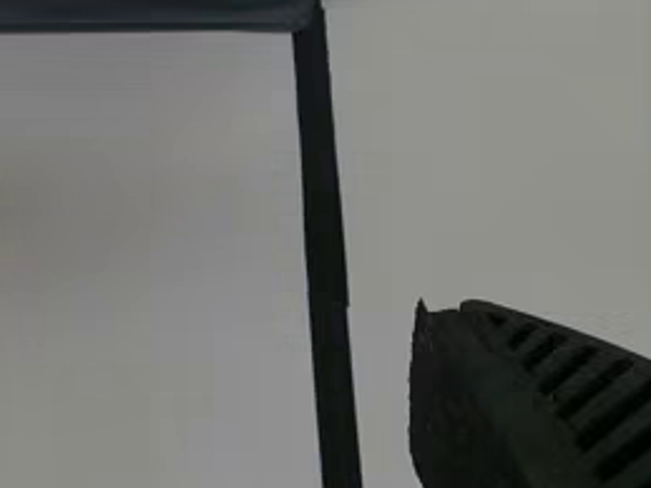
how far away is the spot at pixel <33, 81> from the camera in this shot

approx. 19.7 inches

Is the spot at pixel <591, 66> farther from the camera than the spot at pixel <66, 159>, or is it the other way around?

the spot at pixel <591, 66>

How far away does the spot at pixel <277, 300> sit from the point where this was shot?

approx. 18.7 inches

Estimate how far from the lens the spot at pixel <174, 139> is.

approx. 19.8 inches

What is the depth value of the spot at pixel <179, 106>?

approx. 20.2 inches

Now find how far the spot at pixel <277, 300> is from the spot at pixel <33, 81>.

approx. 6.8 inches

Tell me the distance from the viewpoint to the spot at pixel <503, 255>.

approx. 20.1 inches

